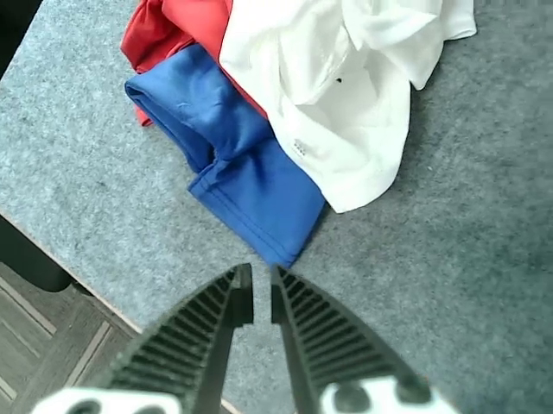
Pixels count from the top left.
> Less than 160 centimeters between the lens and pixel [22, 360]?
yes
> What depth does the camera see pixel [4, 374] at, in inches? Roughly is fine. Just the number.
46
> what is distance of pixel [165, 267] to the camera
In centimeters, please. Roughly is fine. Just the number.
31
